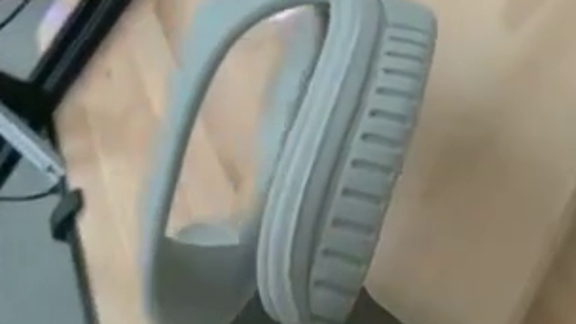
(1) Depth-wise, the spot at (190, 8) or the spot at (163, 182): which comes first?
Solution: spot at (163, 182)
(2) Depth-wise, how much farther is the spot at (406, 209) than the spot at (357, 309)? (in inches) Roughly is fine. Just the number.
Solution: 9
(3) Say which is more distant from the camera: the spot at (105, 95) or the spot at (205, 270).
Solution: spot at (105, 95)
